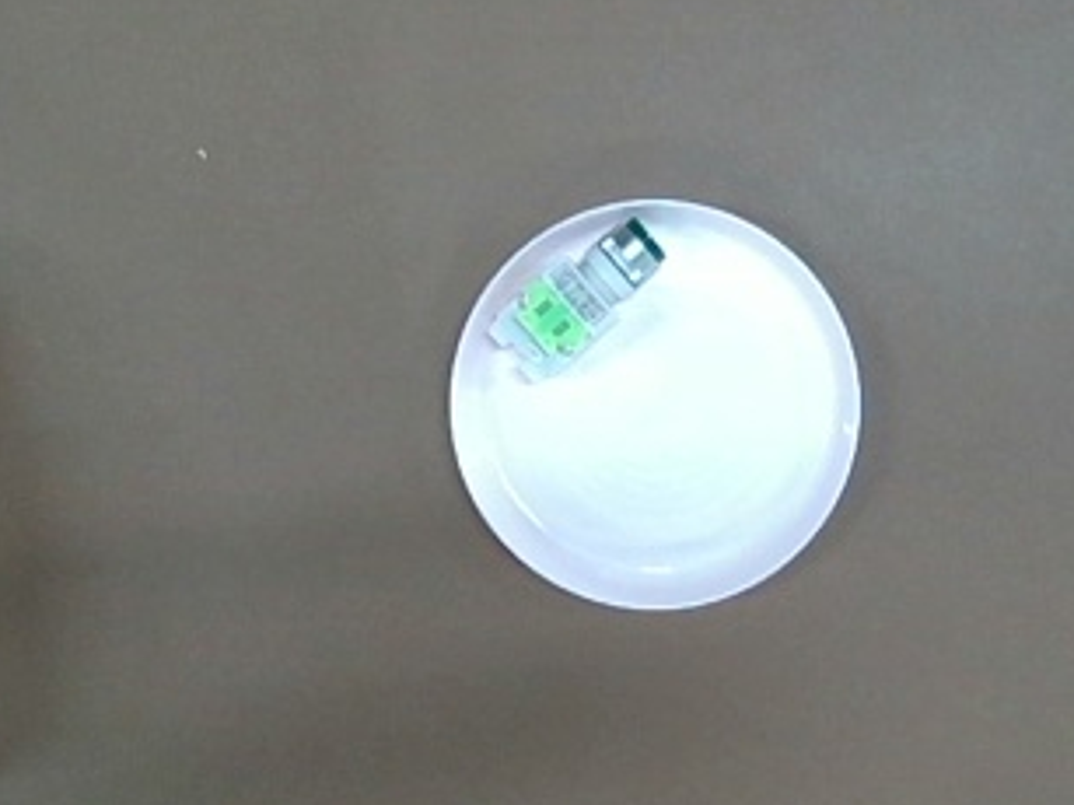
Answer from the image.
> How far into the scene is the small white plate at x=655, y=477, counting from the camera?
Roughly 63 cm.
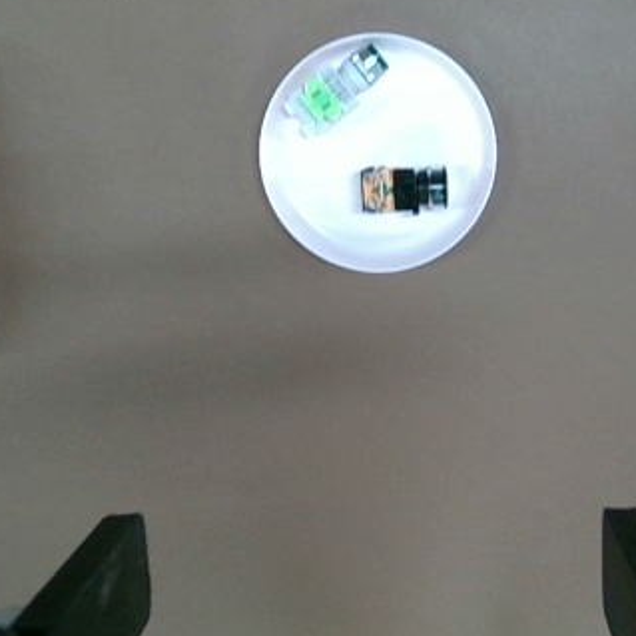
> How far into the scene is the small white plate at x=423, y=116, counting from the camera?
Roughly 61 cm.
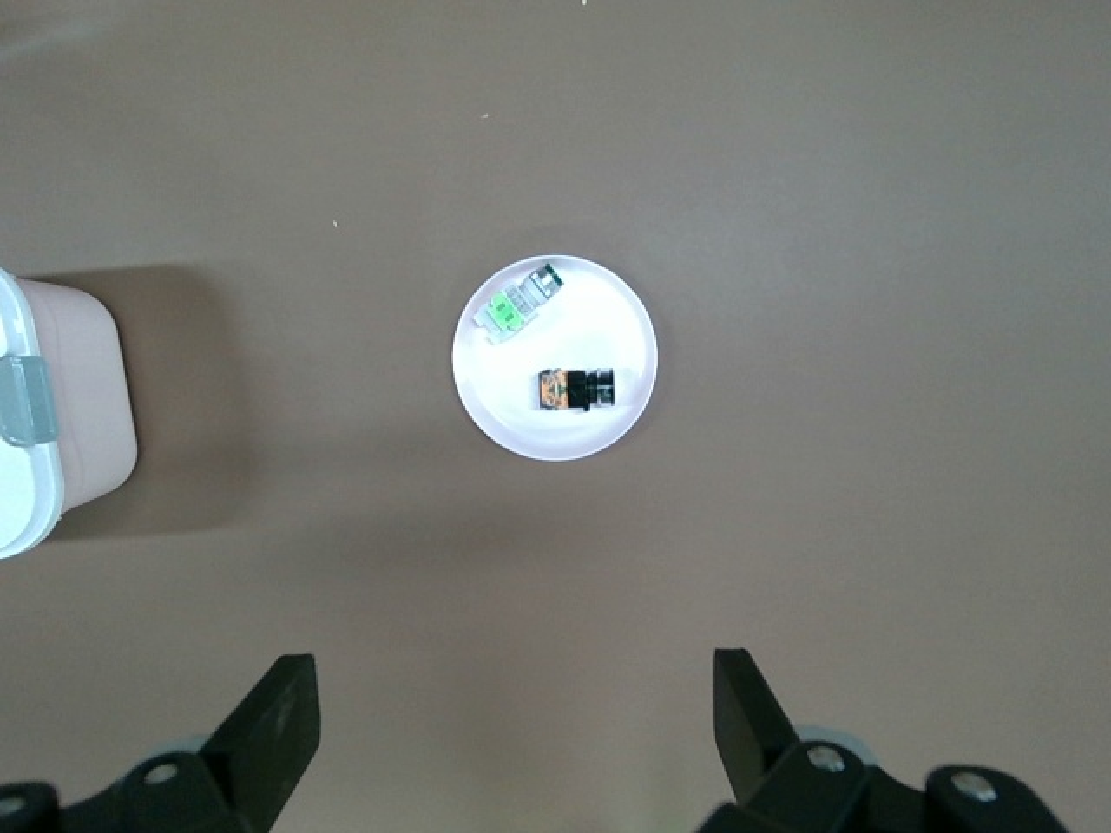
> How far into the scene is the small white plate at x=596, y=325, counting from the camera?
Roughly 61 cm.
